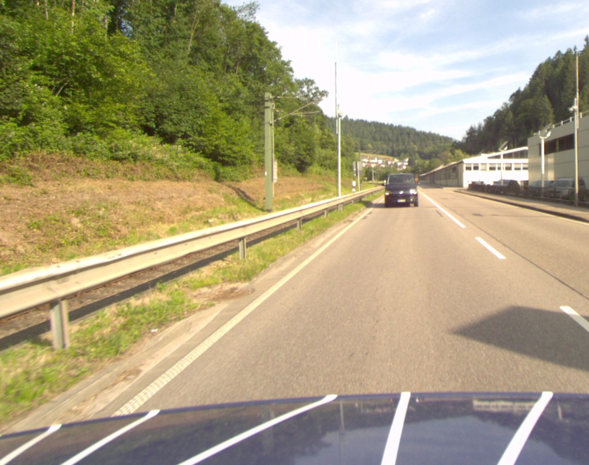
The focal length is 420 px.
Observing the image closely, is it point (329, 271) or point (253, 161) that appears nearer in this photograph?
point (329, 271)

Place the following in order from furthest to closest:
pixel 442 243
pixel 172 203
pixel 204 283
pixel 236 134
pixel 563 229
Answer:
1. pixel 236 134
2. pixel 172 203
3. pixel 563 229
4. pixel 442 243
5. pixel 204 283

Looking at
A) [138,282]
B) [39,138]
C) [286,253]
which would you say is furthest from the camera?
[39,138]

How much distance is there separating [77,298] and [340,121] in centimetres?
1540

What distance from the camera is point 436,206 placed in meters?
23.2

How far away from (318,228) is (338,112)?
711 cm

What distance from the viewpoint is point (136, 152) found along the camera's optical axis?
24630mm

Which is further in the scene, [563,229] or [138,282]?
[563,229]

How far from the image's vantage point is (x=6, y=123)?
2057 cm

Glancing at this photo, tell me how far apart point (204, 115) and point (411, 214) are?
19.7 m

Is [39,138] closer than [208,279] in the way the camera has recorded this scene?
No

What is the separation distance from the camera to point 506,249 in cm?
879

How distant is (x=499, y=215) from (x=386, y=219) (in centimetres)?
478

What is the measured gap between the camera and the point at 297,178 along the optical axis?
50980 millimetres

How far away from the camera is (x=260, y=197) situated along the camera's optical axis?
33.6 metres

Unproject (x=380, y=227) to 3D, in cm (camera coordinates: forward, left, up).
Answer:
(1438, -310, 15)

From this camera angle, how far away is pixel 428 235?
11874 mm

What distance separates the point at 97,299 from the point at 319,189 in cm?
4846

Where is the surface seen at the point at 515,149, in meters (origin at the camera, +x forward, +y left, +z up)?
(58.76, -34.77, 12.73)

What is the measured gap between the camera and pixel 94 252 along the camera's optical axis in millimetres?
15636

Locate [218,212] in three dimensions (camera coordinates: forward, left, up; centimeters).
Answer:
(2404, 359, 115)

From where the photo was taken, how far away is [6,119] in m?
20.6

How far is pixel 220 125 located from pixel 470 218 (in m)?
22.5
